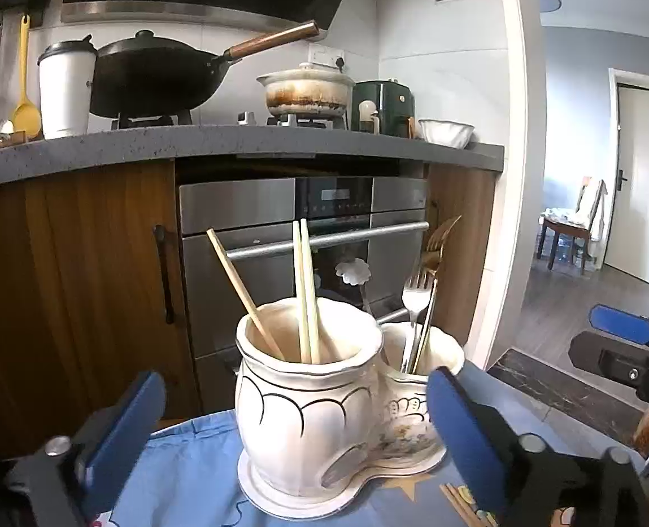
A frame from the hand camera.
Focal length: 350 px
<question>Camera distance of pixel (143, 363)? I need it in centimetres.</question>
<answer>47.7 centimetres</answer>
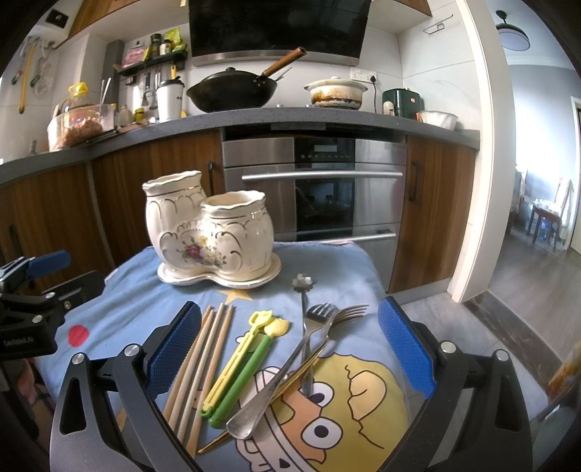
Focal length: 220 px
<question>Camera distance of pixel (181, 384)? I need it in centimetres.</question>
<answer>14.8 centimetres</answer>
